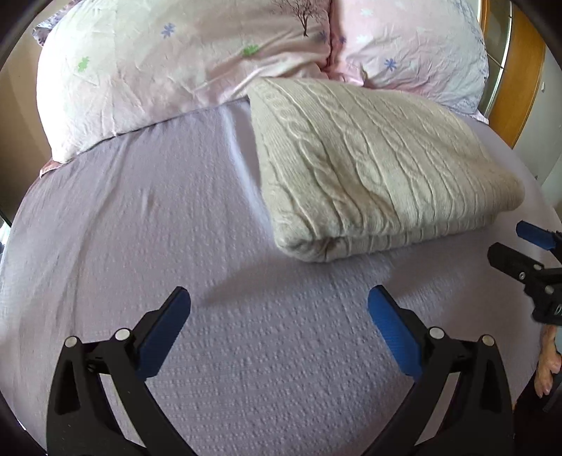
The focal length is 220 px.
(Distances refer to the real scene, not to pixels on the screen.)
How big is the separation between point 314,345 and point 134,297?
0.12 meters

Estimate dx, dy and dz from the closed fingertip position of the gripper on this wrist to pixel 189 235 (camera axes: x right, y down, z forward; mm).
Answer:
(-63, -29, 10)

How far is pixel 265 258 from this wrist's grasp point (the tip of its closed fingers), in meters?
0.02

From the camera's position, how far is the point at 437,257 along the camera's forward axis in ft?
0.43

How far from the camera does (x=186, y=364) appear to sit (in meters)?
0.09

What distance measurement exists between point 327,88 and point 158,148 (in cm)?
18.6

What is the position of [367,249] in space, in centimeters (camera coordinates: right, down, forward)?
(5.3, 1.4, 12.4)

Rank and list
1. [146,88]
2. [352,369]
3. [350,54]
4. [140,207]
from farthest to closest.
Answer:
[350,54], [146,88], [140,207], [352,369]

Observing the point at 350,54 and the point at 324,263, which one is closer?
the point at 324,263

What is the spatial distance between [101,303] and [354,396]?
172 millimetres

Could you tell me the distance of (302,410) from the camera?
8.0 cm

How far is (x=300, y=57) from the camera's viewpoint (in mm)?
236

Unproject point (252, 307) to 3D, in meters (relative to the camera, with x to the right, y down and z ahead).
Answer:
(-0.016, 0.045, 0.115)

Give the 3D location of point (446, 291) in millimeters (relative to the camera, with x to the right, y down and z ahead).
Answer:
(117, 45, 114)

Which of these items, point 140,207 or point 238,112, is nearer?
point 140,207

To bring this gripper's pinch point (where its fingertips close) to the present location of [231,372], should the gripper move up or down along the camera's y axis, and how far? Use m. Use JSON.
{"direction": "down", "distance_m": 0.041}

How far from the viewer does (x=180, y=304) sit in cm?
9.6

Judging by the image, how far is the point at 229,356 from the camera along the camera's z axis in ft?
0.32

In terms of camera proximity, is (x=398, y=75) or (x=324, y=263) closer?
(x=324, y=263)

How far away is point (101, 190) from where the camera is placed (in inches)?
6.54

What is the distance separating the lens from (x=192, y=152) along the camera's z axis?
0.20 metres

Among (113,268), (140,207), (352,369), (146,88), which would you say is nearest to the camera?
(352,369)

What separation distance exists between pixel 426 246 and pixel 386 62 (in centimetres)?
31.6

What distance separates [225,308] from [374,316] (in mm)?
83

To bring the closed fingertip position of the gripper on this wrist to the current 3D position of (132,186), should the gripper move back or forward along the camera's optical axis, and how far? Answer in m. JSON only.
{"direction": "forward", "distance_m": 0.038}

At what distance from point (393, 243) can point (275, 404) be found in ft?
0.39

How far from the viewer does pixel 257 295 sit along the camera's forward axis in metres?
0.12
